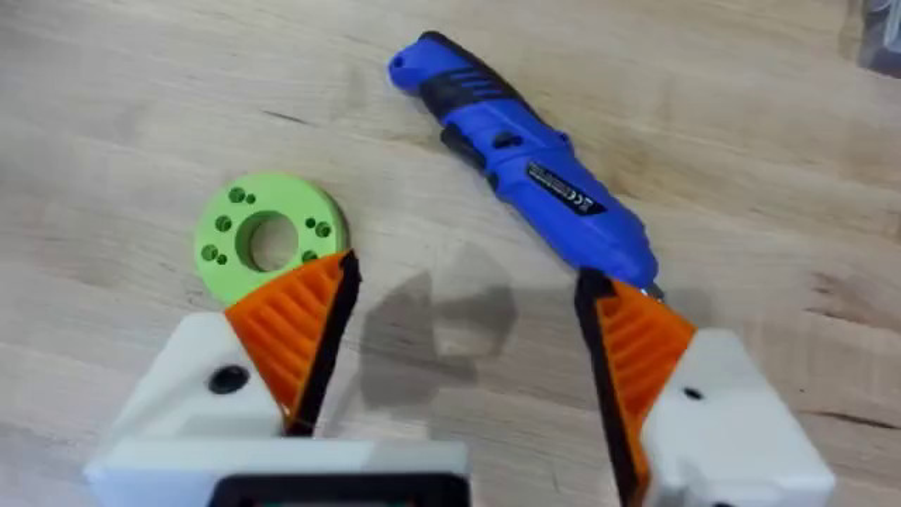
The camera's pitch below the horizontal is 82 degrees.
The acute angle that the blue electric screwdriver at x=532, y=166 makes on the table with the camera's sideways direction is 45 degrees.
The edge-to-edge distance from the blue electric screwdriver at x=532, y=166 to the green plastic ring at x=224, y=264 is 7.5 cm.
